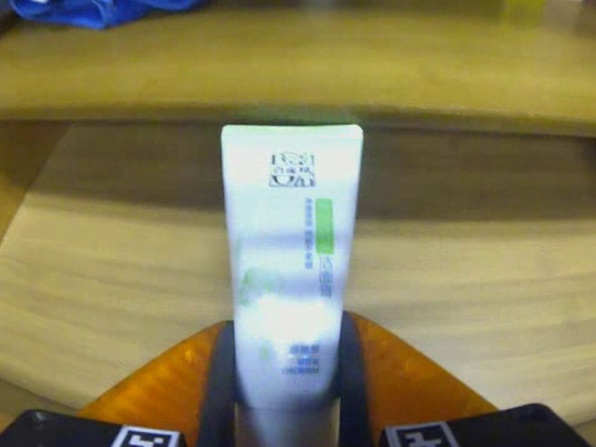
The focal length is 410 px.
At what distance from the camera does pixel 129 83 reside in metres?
0.143

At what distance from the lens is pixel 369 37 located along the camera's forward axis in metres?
0.162

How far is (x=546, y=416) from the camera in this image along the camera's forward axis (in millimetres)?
71

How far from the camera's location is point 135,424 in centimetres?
8.3

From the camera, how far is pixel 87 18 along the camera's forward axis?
0.183 meters

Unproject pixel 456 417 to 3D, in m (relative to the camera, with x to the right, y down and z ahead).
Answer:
(0.037, 0.054, 0.083)

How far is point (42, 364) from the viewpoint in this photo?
202 millimetres

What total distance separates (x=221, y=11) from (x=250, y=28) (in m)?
0.033

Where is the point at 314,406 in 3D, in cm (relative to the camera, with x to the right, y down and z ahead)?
(0.5, 6.7, 12.0)

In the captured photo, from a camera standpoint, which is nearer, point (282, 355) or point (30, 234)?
point (282, 355)

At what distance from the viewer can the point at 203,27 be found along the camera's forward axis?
0.571 feet

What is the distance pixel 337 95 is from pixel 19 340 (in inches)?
9.77

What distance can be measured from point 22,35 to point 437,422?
0.301 meters

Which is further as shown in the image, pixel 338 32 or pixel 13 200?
pixel 13 200

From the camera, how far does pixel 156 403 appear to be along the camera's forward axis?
3.69 inches

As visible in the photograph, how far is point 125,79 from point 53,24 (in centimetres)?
12.7

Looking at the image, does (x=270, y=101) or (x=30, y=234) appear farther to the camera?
(x=30, y=234)

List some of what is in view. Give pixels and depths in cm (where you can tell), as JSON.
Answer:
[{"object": "countertop", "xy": [329, 61], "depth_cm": 14.8}, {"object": "white tube", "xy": [291, 249], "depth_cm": 12.1}, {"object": "open drawer", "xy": [102, 262]}]
